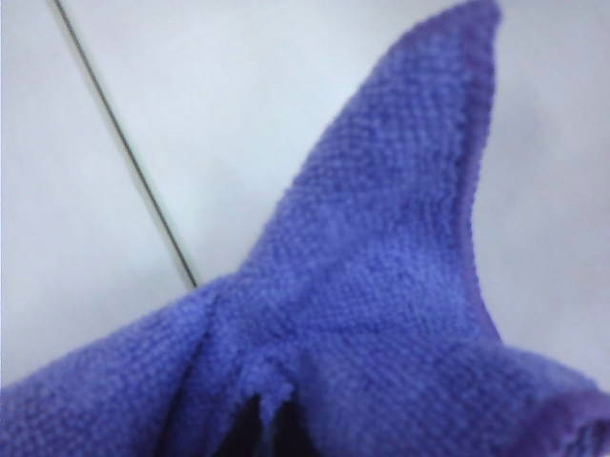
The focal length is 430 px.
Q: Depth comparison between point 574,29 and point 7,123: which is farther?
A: Point 574,29.
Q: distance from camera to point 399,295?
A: Roughly 0.102m.
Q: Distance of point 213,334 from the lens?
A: Roughly 0.093m.
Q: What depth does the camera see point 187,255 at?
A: Roughly 0.104m.
